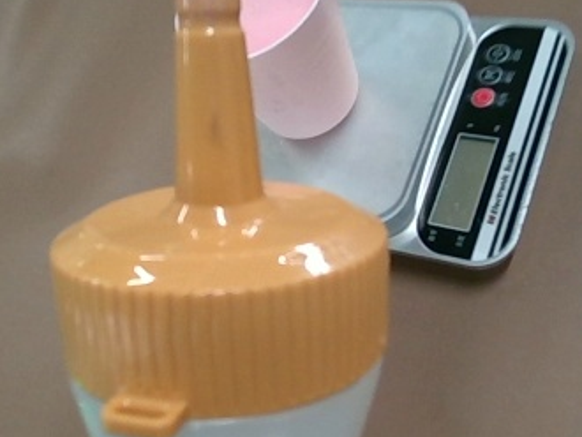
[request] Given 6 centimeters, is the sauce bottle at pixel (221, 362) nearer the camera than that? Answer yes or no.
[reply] No.
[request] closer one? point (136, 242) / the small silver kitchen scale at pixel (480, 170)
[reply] Point (136, 242).
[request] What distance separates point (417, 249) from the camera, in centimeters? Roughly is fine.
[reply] 34 centimeters.
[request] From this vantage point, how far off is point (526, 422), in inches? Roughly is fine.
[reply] 12 inches.
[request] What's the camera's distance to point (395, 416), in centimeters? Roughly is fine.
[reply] 33 centimeters.
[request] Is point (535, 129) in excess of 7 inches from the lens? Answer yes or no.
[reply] Yes.
